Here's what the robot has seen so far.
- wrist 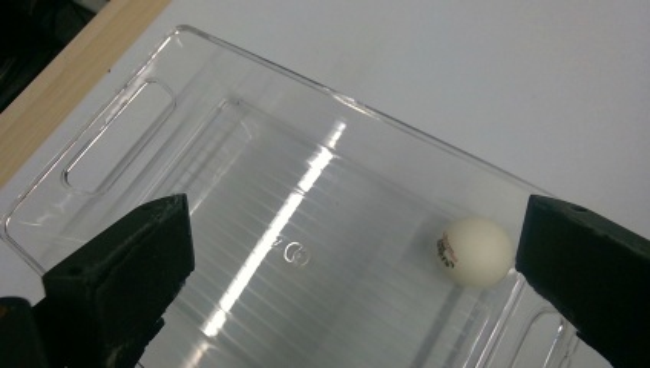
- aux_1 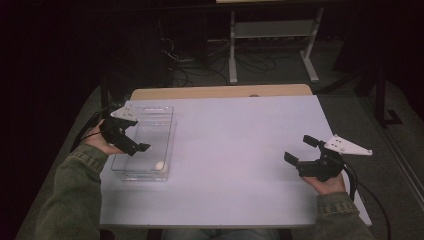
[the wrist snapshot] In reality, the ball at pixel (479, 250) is 3.7 cm wide.
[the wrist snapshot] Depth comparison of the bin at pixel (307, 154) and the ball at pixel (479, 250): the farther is the bin.
